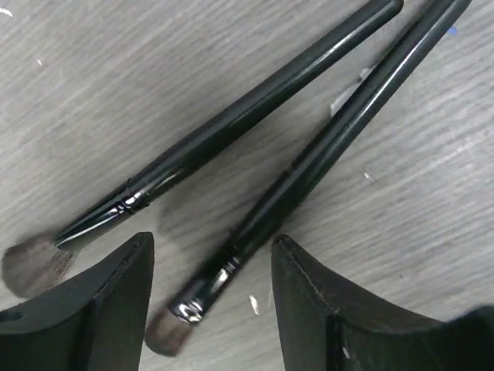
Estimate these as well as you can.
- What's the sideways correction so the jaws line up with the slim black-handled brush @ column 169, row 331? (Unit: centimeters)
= left by 1.7
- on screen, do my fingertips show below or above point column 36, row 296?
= above
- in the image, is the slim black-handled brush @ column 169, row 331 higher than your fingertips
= no
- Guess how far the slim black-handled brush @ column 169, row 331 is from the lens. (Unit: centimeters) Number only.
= 16.7
